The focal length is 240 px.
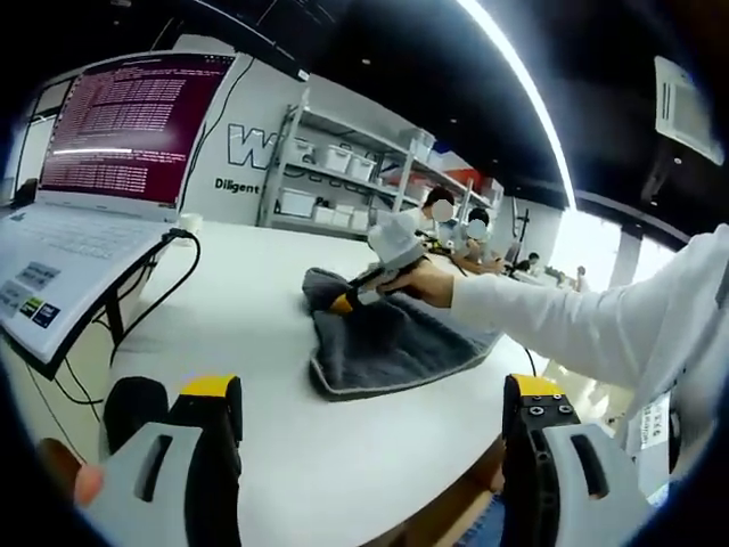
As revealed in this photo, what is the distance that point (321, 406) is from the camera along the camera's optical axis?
0.215m

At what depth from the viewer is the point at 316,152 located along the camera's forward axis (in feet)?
7.568

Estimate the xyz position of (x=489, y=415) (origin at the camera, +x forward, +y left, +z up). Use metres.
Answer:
(0.244, -0.155, -0.183)

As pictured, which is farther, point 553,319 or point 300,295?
point 300,295

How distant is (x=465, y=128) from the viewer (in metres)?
3.204

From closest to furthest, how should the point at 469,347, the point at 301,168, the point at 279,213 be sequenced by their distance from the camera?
1. the point at 469,347
2. the point at 279,213
3. the point at 301,168

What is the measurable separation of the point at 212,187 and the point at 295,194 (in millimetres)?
969

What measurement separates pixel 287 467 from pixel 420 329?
0.343 metres

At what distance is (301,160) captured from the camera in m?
2.114

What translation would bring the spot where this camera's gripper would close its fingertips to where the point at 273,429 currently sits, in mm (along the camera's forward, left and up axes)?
(44, 81, -87)

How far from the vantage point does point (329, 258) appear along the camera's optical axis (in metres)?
0.842

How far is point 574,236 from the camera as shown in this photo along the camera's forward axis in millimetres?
4357

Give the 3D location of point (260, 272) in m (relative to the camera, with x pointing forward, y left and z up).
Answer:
(0.524, 0.254, 0.001)

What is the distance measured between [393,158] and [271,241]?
2.981 metres

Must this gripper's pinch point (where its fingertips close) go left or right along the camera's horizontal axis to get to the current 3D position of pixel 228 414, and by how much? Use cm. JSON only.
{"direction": "left", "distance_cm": 5.3}

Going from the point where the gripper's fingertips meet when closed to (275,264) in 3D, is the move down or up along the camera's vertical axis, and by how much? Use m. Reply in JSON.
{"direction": "up", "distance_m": 0.073}

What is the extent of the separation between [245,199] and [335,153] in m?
1.151

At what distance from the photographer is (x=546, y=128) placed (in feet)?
6.259

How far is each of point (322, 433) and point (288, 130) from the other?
2926 mm

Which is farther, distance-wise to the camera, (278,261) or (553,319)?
(278,261)

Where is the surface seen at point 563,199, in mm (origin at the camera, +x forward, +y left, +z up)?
(4374, -4861, 1833)

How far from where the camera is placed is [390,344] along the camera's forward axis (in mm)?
359

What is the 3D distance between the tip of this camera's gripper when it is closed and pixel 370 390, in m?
0.152

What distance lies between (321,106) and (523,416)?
332.5cm

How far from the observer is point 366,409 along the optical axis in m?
0.226

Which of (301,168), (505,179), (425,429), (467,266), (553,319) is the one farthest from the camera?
(505,179)
